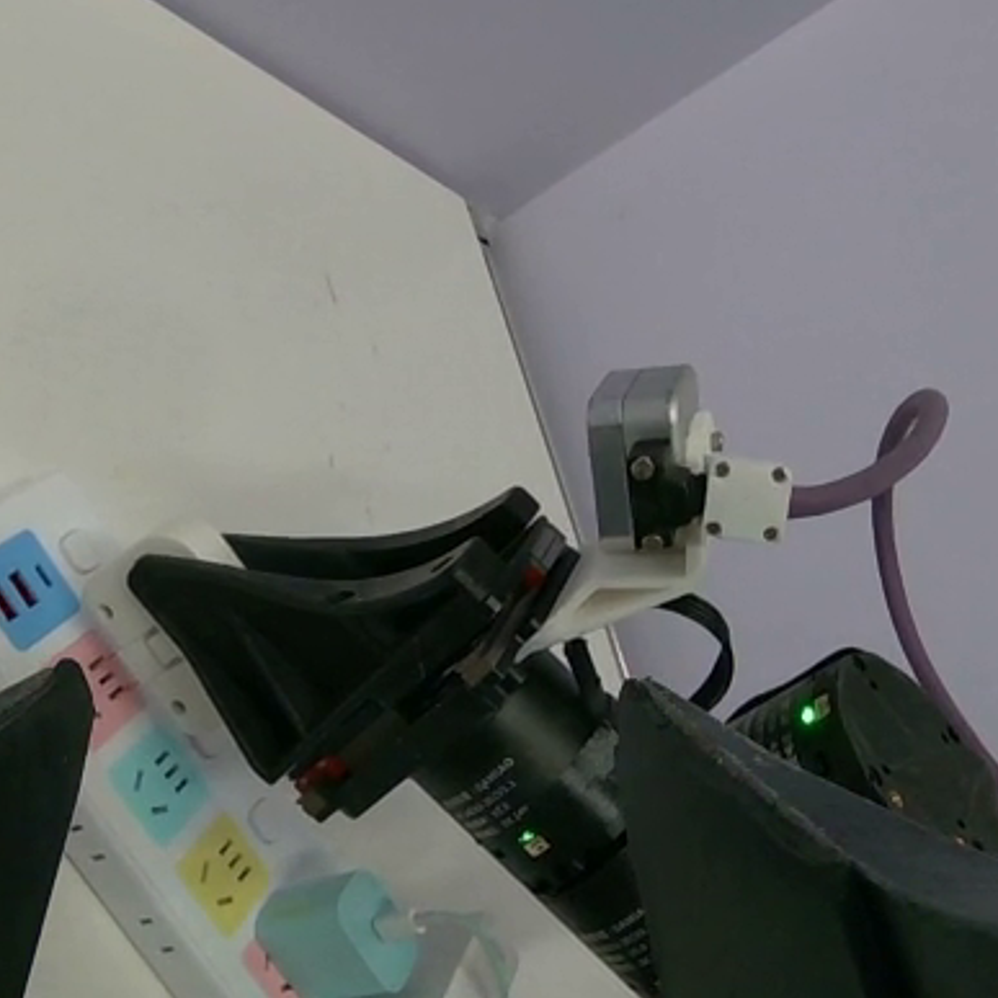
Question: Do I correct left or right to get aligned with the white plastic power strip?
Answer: left

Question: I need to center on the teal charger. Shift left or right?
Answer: left

